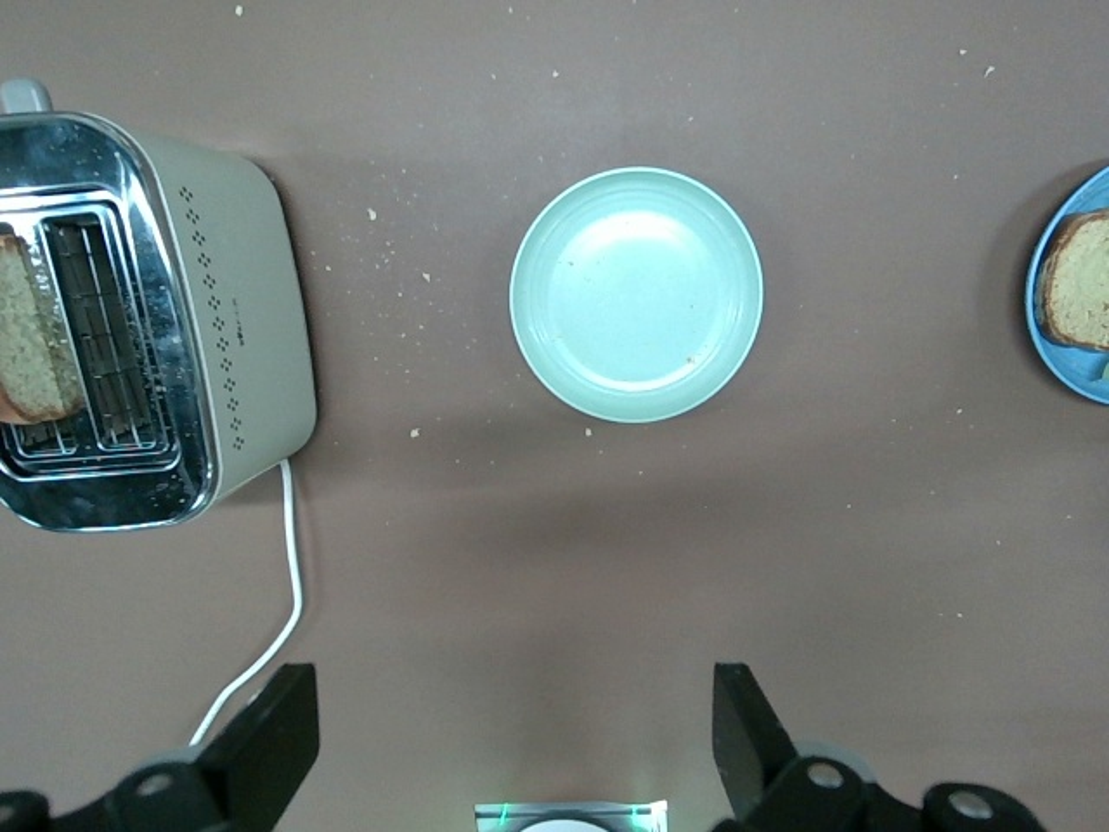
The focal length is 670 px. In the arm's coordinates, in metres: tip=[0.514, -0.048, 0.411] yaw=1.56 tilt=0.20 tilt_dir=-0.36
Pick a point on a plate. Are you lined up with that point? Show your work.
Plate: pixel (636, 273)
Spot straight below the gripper: (579, 364)
Error right in the picture ≈ 0.046 m
Error up in the picture ≈ 0.074 m
Picture right, in the arm's axes = (cos(yaw), sin(yaw)) = (cos(1.56), sin(1.56)) = (0.011, 1.000)
Picture up, in the arm's axes = (-sin(yaw), cos(yaw)) = (-1.000, 0.011)
Move = error right * picture right + error up * picture up = 0.046 * (0.011, 1.000) + 0.074 * (-1.000, 0.011) = (-0.073, 0.047) m
Goal = tip + move = (0.514, -0.048) + (-0.073, 0.047) = (0.441, -0.001) m
Length of the move = sqrt((-0.073)^2 + 0.047^2) = 0.087 m
Lined up (within 0.02 m)? 0.087 >= 0.02, so no
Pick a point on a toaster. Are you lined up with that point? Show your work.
Toaster: pixel (156, 238)
Spot straight below the gripper: (579, 364)
Error right in the picture ≈ -0.233 m
Error up in the picture ≈ 0.108 m
Picture right, in the arm's axes = (cos(yaw), sin(yaw)) = (cos(1.56), sin(1.56)) = (0.011, 1.000)
Picture up, in the arm's axes = (-sin(yaw), cos(yaw)) = (-1.000, 0.011)
Move = error right * picture right + error up * picture up = -0.233 * (0.011, 1.000) + 0.108 * (-1.000, 0.011) = (-0.111, -0.232) m
Goal = tip + move = (0.514, -0.048) + (-0.111, -0.232) = (0.403, -0.280) m
Length of the move = sqrt((-0.111)^2 + (-0.232)^2) = 0.257 m
Lined up (within 0.02 m)? 0.257 >= 0.02, so no
